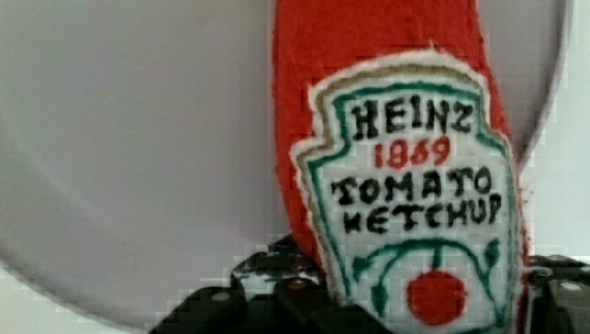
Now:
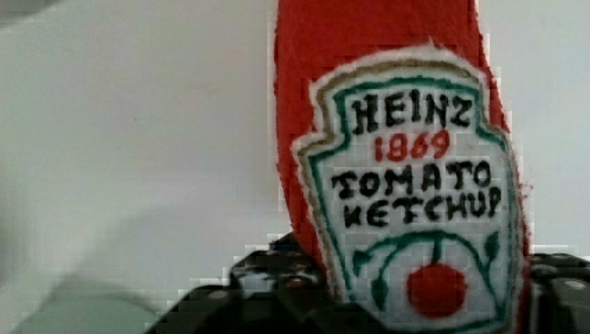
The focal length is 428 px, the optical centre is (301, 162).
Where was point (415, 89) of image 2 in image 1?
moved
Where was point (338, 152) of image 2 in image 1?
moved
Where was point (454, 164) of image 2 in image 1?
moved
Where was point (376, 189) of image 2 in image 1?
moved
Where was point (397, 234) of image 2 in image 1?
moved
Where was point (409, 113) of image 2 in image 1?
moved
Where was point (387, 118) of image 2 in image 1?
moved
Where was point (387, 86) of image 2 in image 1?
moved
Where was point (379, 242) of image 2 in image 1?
moved
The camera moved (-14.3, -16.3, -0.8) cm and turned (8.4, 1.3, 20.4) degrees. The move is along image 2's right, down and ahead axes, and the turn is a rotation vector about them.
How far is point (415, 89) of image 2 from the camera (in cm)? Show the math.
Match in image 1: it moved, so can't triangulate
Estimated depth: about 11.2 cm
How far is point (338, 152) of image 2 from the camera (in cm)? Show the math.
Match in image 1: it moved, so can't triangulate
Estimated depth: about 11.3 cm
